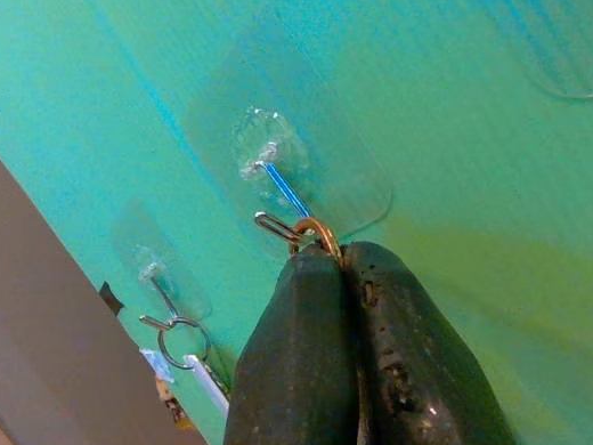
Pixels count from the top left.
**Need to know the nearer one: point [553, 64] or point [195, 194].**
point [553, 64]

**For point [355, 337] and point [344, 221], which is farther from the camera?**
point [344, 221]

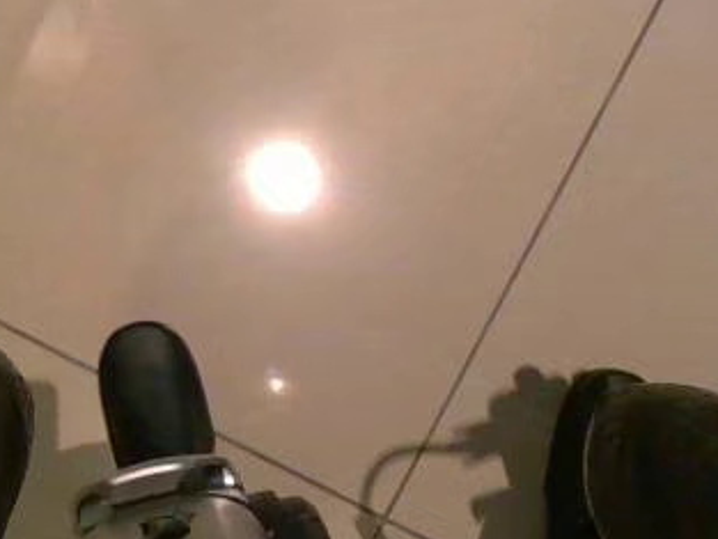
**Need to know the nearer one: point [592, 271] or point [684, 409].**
point [684, 409]

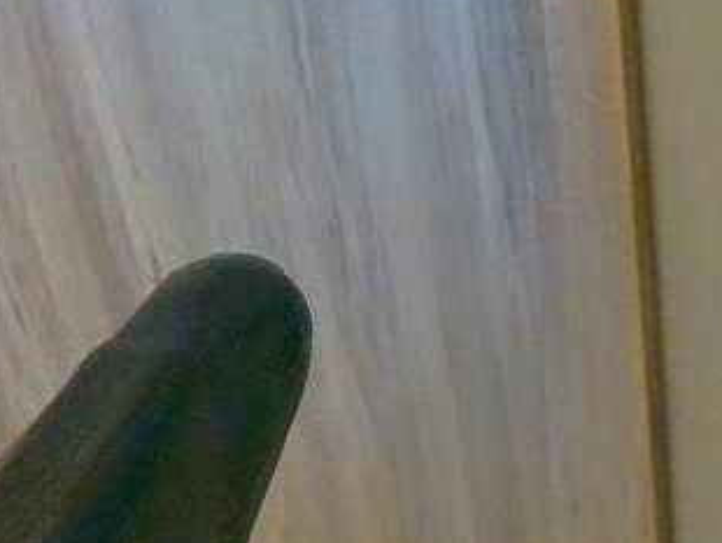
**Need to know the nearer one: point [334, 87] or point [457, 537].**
point [334, 87]

